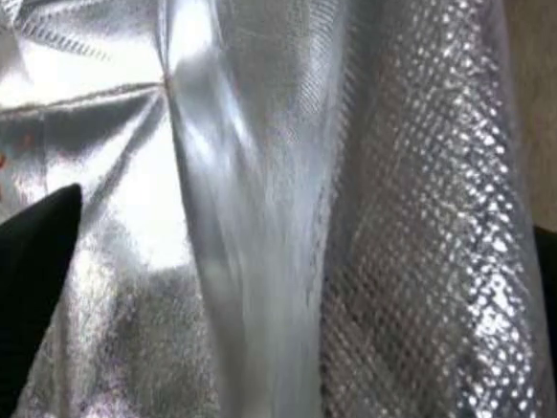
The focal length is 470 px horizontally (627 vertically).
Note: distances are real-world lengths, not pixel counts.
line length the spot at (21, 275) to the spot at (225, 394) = 214 mm
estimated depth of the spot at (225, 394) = 281 mm
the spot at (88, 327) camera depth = 276 mm
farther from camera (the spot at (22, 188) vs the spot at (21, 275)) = the spot at (22, 188)
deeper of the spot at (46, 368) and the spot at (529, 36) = the spot at (529, 36)
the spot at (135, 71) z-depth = 301 mm
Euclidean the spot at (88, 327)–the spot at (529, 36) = 400 mm
